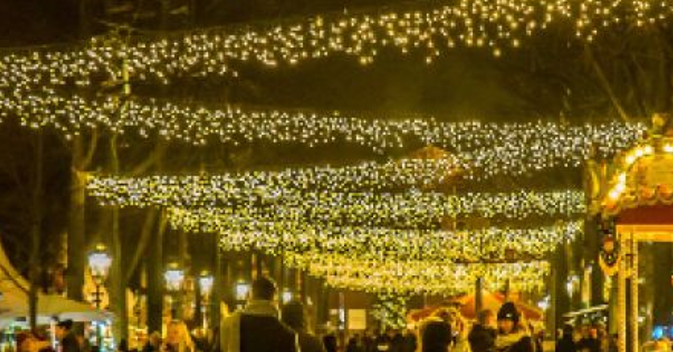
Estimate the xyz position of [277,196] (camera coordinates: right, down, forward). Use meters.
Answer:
(-1.35, 0.47, 42.29)

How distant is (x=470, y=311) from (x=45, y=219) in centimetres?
1549

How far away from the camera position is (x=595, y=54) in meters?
40.6

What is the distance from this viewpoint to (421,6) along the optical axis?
2216cm

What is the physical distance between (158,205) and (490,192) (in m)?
8.53

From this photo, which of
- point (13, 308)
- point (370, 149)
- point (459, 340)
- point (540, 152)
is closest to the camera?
point (459, 340)

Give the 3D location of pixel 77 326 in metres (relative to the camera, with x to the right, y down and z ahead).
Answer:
(-5.70, 3.31, 40.31)

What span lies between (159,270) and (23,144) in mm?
5313

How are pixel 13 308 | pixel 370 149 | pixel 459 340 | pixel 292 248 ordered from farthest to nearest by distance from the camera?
pixel 292 248 > pixel 370 149 > pixel 13 308 > pixel 459 340

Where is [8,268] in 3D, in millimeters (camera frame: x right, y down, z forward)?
(-8732, 2462, 48793)

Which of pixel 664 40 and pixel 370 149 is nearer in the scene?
pixel 664 40

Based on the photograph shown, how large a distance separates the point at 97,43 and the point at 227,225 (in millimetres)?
27747

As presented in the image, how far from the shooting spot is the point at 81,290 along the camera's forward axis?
4418cm

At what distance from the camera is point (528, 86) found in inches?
1760

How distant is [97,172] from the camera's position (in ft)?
138

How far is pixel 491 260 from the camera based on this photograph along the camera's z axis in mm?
38110

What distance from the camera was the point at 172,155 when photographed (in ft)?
158

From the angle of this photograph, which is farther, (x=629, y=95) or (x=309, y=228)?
(x=309, y=228)

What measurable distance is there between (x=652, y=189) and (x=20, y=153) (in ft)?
99.8

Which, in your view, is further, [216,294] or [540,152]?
[216,294]

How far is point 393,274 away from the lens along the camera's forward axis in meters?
73.9

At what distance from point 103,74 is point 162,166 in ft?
14.4

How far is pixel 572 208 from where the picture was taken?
47.4m
